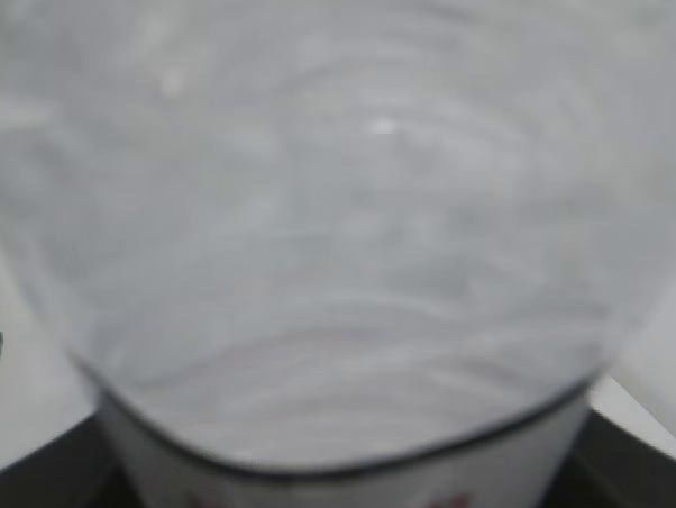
The camera sees the spot at (643,369) at a depth of 41.8 cm.
The distance between the lens and the spot at (630,448) is 7.7 cm.
In camera coordinates, the spot at (642,386) has a depth of 41.2 cm.
Straight-line distance, the spot at (35,465) to the spot at (19,496): 0.8 cm.
From where the picture was taken, the spot at (19,496) is about 6.5 cm away.
In this image, the depth of the spot at (35,465) is roughly 7.3 cm.
The distance between the lens and the spot at (124,480) is 7.1 cm.
